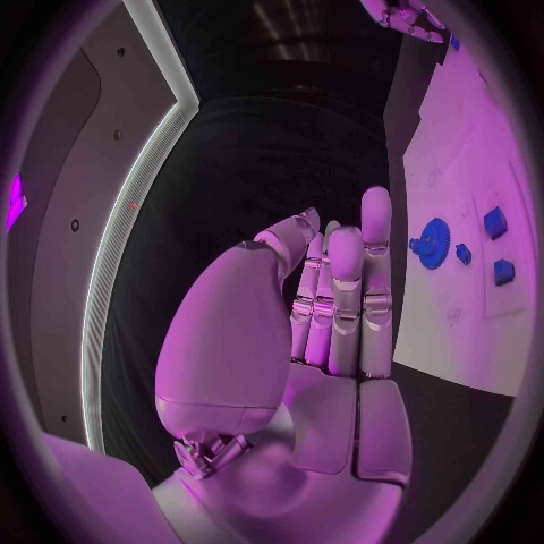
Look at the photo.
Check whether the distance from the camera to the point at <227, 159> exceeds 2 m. no
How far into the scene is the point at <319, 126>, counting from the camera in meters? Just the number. 0.846
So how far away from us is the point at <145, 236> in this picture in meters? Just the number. 0.966
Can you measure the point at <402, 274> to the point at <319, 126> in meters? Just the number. 1.003
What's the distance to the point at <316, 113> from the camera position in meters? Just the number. 0.879
